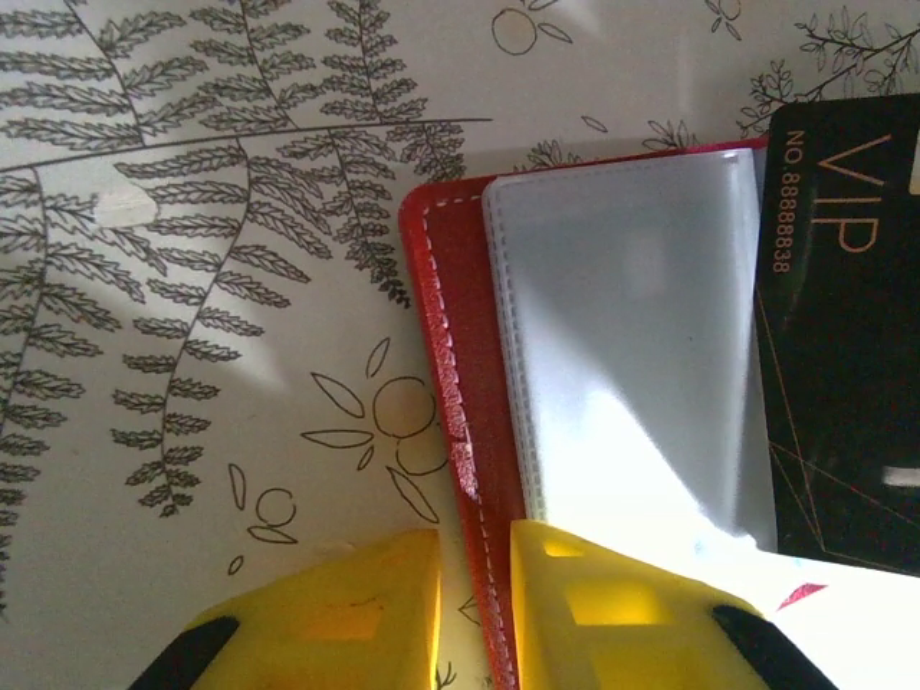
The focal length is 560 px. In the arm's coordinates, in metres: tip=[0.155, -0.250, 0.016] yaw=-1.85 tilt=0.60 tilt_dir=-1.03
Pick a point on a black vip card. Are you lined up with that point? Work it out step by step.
Black vip card: pixel (841, 331)
Where the gripper would land if lowered straight down: (475, 550)
Error right in the image ≈ 0.064 m
Error up in the image ≈ 0.036 m
Image right, in the arm's axes = (cos(yaw), sin(yaw)) = (cos(-1.85), sin(-1.85)) = (-0.276, -0.961)
Image up, in the arm's axes = (-sin(yaw), cos(yaw)) = (0.961, -0.276)
Move = error right * image right + error up * image up = 0.064 * (-0.276, -0.961) + 0.036 * (0.961, -0.276) = (0.017, -0.071) m
Target = tip + move = (0.155, -0.250) + (0.017, -0.071) = (0.172, -0.321) m
Length of the move = sqrt(0.017^2 + (-0.071)^2) = 0.073 m
Lined up (within 0.02 m)? 0.073 >= 0.02, so no
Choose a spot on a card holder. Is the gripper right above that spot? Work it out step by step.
Card holder: pixel (439, 288)
Where the gripper would land if lowered straight down: (475, 550)
Error right in the image ≈ -0.007 m
Error up in the image ≈ 0.044 m
Image right, in the arm's axes = (cos(yaw), sin(yaw)) = (cos(-1.85), sin(-1.85)) = (-0.276, -0.961)
Image up, in the arm's axes = (-sin(yaw), cos(yaw)) = (0.961, -0.276)
Move = error right * image right + error up * image up = -0.007 * (-0.276, -0.961) + 0.044 * (0.961, -0.276) = (0.044, -0.005) m
Target = tip + move = (0.155, -0.250) + (0.044, -0.005) = (0.199, -0.255) m
Length of the move = sqrt(0.044^2 + (-0.005)^2) = 0.044 m
Lined up (within 0.02 m)? 0.044 >= 0.02, so no
